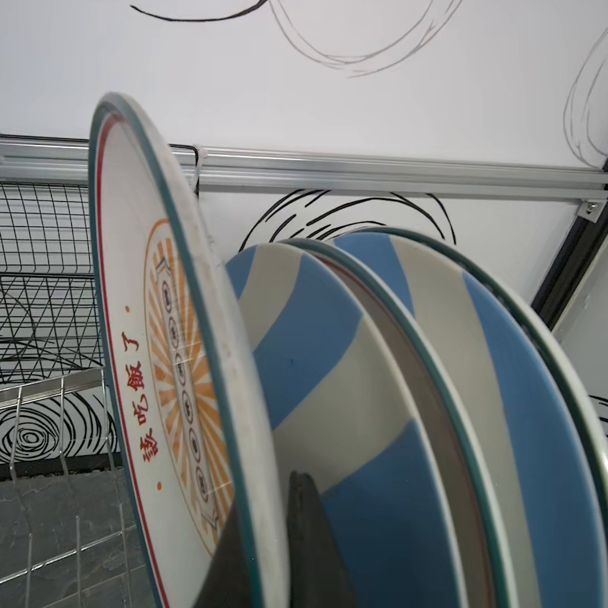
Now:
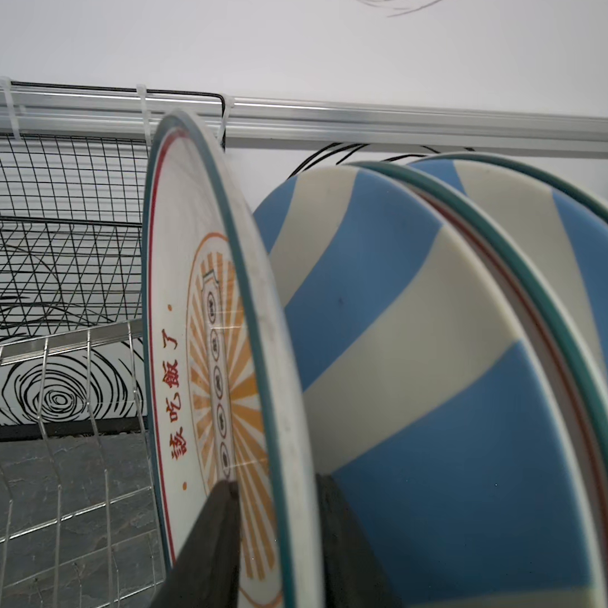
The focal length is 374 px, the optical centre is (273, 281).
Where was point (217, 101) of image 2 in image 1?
[190, 152]
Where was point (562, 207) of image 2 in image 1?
[470, 287]
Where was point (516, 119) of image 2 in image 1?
[467, 168]
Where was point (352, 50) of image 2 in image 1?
[316, 106]
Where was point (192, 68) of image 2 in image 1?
[167, 121]
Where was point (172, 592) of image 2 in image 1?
on the gripper
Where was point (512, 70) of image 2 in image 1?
[462, 124]
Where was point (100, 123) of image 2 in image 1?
[78, 172]
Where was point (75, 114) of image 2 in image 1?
[53, 164]
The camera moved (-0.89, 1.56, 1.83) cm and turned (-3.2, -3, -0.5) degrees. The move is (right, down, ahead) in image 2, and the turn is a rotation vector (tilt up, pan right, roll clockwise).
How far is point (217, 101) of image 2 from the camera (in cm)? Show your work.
Same point in image 1: (190, 152)
Lens distortion: small, but non-square pixels can throw off triangulation
Depth ≈ 33.5 cm
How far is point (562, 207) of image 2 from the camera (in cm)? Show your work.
Same point in image 1: (470, 287)
Lens distortion: small
With the camera's turn undone = (470, 287) rotated by (3.2, 3, 0.5) degrees = (496, 268)
Disparity in x = 496 - 562 = -66 px
Pixels from centre = 496 - 273 = 223 px
Depth = (focal length · move right - pixels from centre · move ahead) / disparity = (374 · (-0.89) - 223 · 1.83) / (-66) = (-332.86 - 408.09) / (-66) = -740.95 / (-66) = 11.2 cm
